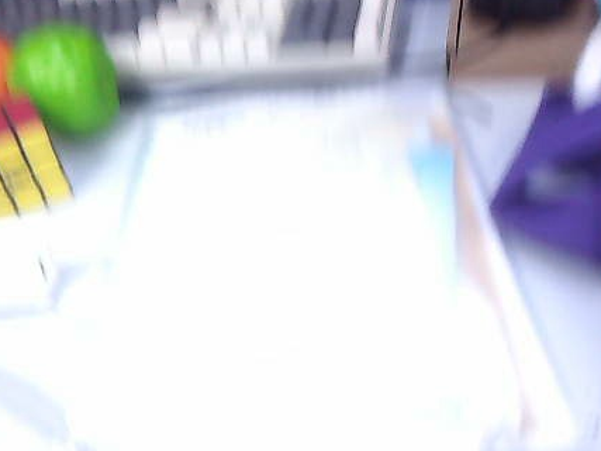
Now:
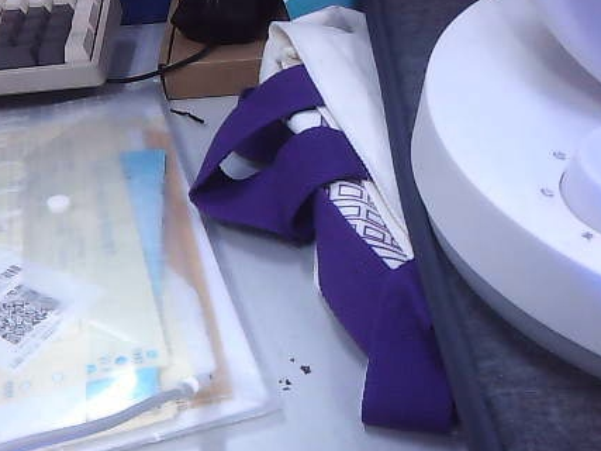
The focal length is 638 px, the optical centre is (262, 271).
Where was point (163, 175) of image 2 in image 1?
[453, 172]
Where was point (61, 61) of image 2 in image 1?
[350, 45]
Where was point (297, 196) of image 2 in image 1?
out of view
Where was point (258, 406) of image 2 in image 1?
[565, 443]
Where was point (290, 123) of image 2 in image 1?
out of view
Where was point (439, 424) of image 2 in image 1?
out of view
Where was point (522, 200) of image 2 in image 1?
out of view
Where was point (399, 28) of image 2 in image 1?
out of view
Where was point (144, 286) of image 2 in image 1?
[441, 293]
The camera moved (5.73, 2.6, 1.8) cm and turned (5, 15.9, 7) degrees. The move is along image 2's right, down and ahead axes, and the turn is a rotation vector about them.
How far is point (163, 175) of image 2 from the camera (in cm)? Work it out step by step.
In image 1: (453, 172)
Lens distortion: small
Without the rotation = (453, 172) rotated by (-5, -15.9, -7) degrees = (261, 221)
Parallax in x = 261 - 163 = 98 px
Pixels from centre = 261 - 262 = -1 px
Depth = (focal length · move right - pixels from centre · move ahead) / parallax = (638 · 5.73 - (-1) · 1.8) / 98 = (3655.74 - (-1.8)) / 98 = 3657.54 / 98 = 37.3 cm
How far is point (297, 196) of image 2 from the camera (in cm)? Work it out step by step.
In image 1: out of view, so can't triangulate
Depth ≈ 30.1 cm
